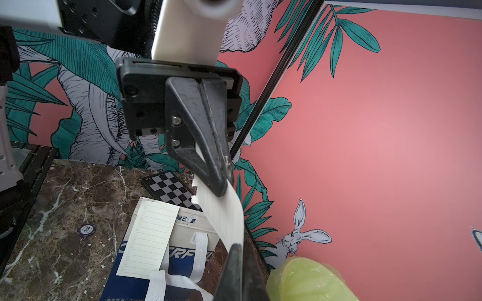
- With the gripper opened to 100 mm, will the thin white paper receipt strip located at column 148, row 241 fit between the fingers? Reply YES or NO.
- YES.
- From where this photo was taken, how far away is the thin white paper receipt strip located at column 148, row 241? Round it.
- Around 33 cm.
